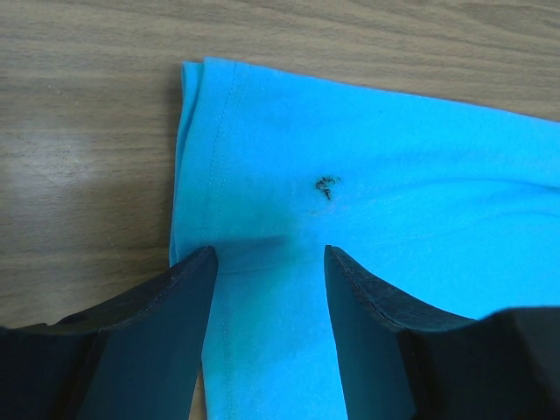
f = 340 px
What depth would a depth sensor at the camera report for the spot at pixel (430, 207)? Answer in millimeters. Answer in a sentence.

Along the camera's viewing axis, the spot at pixel (430, 207) is 196 mm out.

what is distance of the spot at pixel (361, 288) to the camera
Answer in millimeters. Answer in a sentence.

The spot at pixel (361, 288) lies at roughly 93 mm from the camera.

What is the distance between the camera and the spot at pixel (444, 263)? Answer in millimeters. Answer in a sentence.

The estimated depth of the spot at pixel (444, 263) from the camera is 211 mm.

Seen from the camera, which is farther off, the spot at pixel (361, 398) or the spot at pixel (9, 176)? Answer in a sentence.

Measured from the camera, the farther of the spot at pixel (361, 398) and the spot at pixel (9, 176) is the spot at pixel (9, 176).

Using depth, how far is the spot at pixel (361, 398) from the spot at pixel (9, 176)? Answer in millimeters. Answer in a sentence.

The estimated distance from the spot at pixel (9, 176) to the spot at pixel (361, 398) is 136 mm.

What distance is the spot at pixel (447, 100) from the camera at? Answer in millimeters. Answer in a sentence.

From the look of it, the spot at pixel (447, 100) is 195 mm from the camera.

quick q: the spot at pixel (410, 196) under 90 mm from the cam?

no

